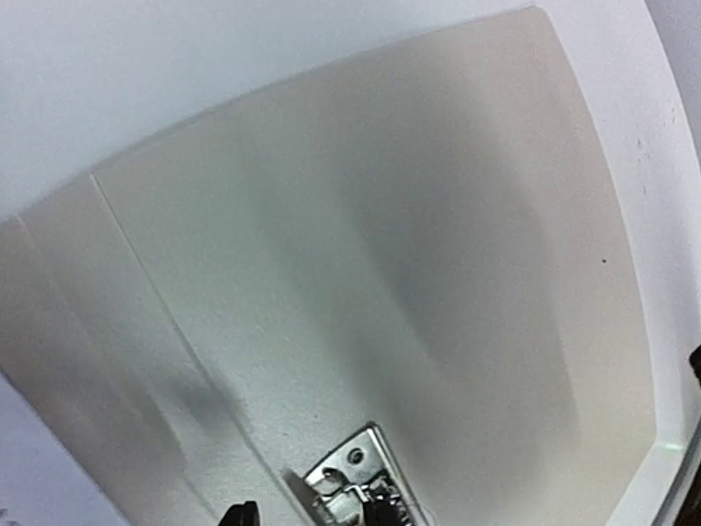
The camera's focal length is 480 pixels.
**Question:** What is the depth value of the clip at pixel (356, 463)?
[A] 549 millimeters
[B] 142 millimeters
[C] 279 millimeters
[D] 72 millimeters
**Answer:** [B]

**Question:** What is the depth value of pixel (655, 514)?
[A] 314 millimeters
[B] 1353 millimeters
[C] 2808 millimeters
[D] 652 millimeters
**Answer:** [A]

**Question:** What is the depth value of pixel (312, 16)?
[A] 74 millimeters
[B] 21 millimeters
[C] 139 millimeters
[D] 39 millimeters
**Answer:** [C]

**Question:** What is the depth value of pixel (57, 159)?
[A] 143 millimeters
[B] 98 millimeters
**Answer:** [B]

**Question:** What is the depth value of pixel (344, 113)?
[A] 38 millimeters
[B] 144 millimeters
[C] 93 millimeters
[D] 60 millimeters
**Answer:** [B]

